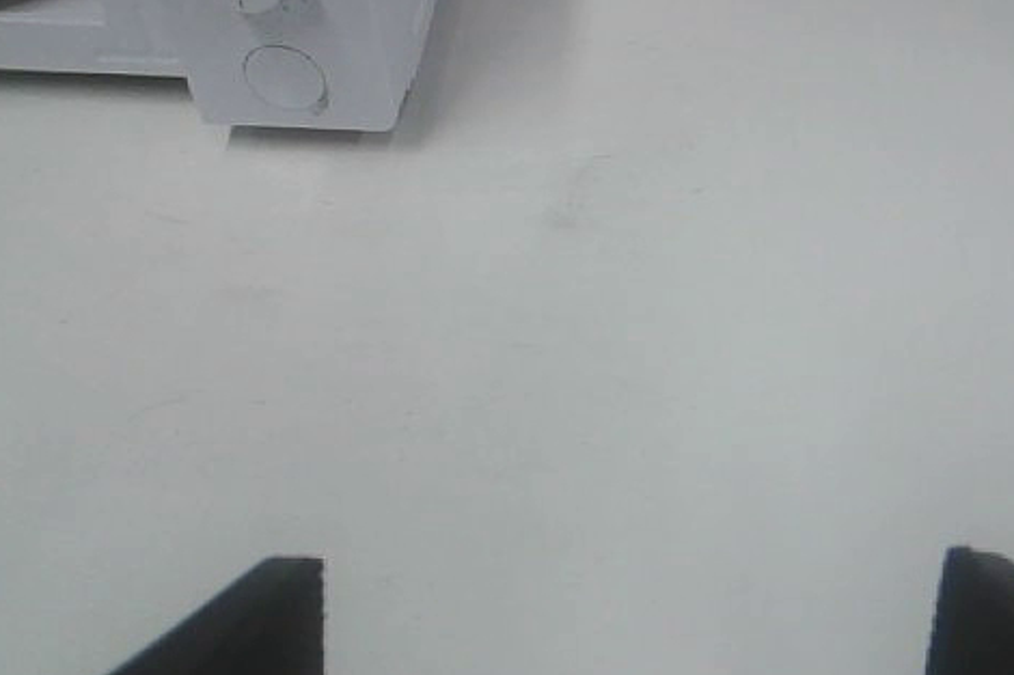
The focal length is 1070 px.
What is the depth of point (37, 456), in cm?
41.4
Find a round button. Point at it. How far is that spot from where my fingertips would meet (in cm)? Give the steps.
Where the fingertips would meet: pixel (629, 631), depth ≈ 12.0 cm
Round button: pixel (285, 78), depth ≈ 49.0 cm
Ahead = object depth − fingertip depth = 49.0 − 12.0 = 37.0 cm
Right of the fingertips ≈ -15.5 cm
Down from the fingertips ≈ -15.5 cm
Total distance = √(ahead² + right² + down²) = √(37.0² + (-15.5)² + (-15.5)²) = 43.0 cm
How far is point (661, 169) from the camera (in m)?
0.52
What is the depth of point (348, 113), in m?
0.51
